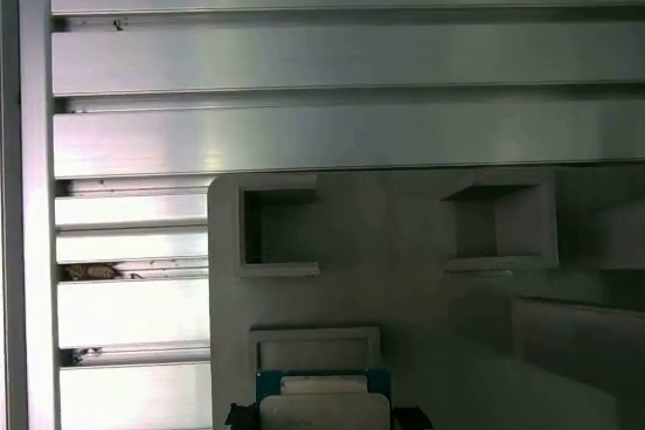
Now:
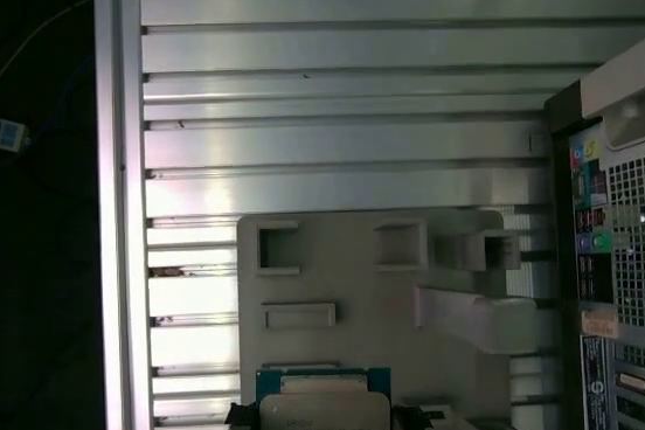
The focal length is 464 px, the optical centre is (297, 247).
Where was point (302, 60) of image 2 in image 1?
out of view
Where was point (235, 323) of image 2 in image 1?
[205, 359]
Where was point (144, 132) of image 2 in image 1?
[52, 34]
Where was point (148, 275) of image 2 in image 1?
[59, 276]
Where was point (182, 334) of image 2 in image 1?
[115, 378]
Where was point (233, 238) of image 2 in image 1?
[203, 215]
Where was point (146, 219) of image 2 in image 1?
[55, 181]
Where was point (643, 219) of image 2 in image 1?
out of view
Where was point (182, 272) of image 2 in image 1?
[118, 273]
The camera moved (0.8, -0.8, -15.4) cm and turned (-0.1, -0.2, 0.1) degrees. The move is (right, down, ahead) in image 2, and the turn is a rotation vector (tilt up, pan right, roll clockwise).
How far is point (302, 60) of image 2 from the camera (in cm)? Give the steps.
Match in image 1: out of view, so can't triangulate
Estimated depth ≈ 37.9 cm
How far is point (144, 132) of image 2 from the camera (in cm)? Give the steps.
Match in image 1: (52, 34)
Lens distortion: small
With the camera's turn undone = (52, 34) rotated by (0.1, 0.2, -0.1) degrees = (54, 34)
Shift in y = 34 − 132 = -98 px
Pixels from centre = 34 − 247 = -213 px
Depth = (focal length × move down − pixels from centre × move ahead) ÷ shift = (464 × (-0.8) − (-213) × (-15.4)) ÷ (-98) = (-371.2 − 3280.2) ÷ (-98) = -3651.4 ÷ (-98) = 37.3 cm
